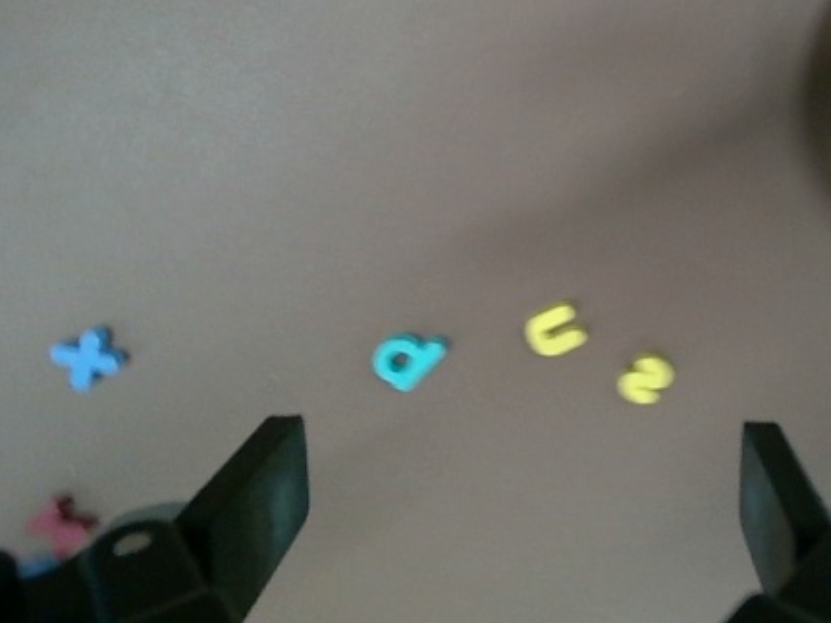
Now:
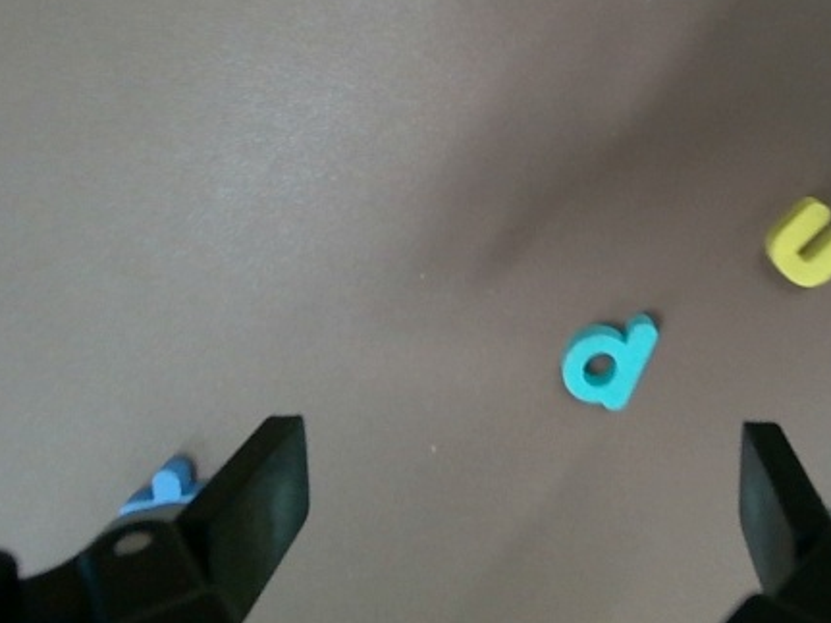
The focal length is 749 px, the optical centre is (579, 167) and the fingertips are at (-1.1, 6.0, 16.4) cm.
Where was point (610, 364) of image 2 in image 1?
[407, 361]
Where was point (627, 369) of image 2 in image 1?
[417, 368]
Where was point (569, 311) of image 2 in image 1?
[390, 319]
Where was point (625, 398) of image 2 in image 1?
[411, 385]
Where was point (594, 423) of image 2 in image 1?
[387, 395]
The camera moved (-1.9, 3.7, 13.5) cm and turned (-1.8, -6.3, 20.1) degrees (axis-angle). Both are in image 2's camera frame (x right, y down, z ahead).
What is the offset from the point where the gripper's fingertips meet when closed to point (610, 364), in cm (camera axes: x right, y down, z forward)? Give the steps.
In image 1: (407, 361)
Lens distortion: small
Corrected for the turn = (407, 361) rotated by (1.8, 6.3, -20.1) degrees = (562, 366)
Parallax in x = 562 - 610 = -48 px
Pixels from centre = 562 - 579 = -17 px
Depth = (focal length * move right - pixels from centre * move ahead) / parallax = (749 * (-1.9) - (-17) * 13.5) / (-48) = (-1423.1 - (-229.5)) / (-48) = -1193.6 / (-48) = 24.9 cm
Right of the camera = (x - centre x) * depth / focal length = (610 - 579) * 24.9 / 749 = 1.0 cm
Down from the camera = (y - centre y) * depth / focal length = (364 - 167) * 24.9 / 749 = 6.5 cm
From the fingertips = (right, down, depth) - fingertips = (1.0, 6.5, 24.9) - (-1.1, 6.0, 16.4) = (2.1, 0.5, 8.5) cm
Is that point where the fingertips would close? no
